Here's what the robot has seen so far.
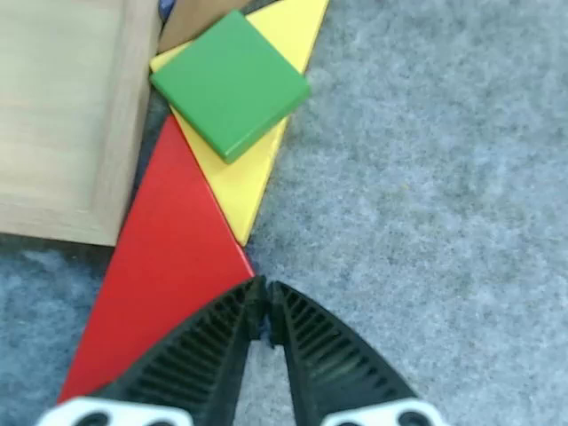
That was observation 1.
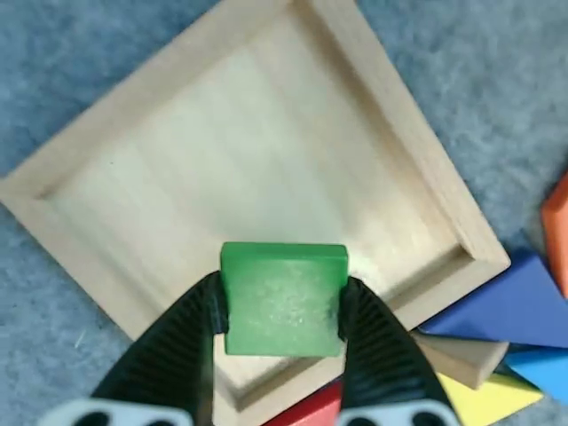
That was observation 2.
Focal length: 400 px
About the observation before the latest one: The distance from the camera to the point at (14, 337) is 12.3 centimetres.
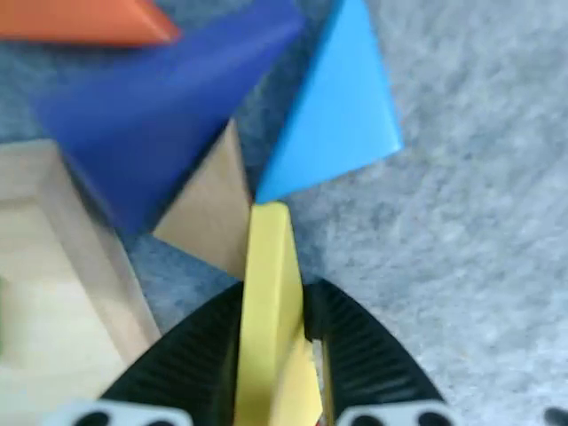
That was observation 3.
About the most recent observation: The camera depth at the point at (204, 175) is 8.8 centimetres.
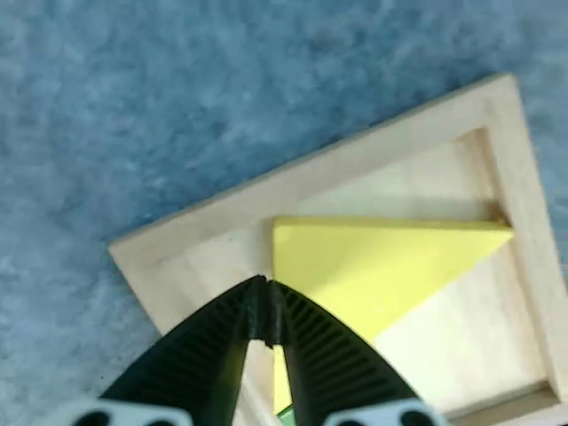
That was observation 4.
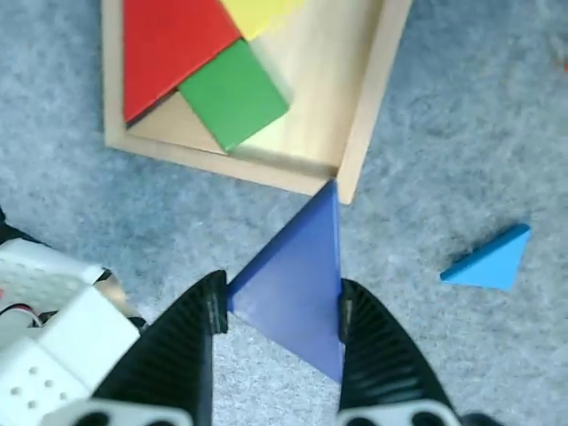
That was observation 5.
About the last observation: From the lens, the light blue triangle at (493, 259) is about 19.8 centimetres away.
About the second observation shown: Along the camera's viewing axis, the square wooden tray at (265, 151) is 13.0 centimetres out.
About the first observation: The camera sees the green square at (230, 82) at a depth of 11.9 centimetres.
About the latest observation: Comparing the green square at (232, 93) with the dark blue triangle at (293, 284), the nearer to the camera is the dark blue triangle.
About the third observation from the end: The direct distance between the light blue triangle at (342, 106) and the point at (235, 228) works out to 3.8 centimetres.
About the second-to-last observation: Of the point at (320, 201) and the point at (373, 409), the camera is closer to the point at (373, 409).
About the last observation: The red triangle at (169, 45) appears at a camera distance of 16.6 centimetres.
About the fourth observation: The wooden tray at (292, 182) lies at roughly 11.1 centimetres from the camera.
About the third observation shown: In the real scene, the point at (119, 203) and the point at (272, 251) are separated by 3.6 centimetres, point to point.
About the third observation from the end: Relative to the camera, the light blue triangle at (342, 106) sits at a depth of 7.9 centimetres.
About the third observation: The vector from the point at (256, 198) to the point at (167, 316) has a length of 5.5 centimetres.
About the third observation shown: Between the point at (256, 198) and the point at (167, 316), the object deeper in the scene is the point at (167, 316).
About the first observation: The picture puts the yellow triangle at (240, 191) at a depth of 12.4 centimetres.
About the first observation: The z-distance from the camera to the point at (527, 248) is 13.9 centimetres.
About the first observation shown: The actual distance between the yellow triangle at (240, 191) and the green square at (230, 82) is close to 3.3 centimetres.
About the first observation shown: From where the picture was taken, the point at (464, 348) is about 13.4 centimetres away.
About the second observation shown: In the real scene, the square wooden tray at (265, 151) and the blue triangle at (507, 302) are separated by 9.7 centimetres, point to point.
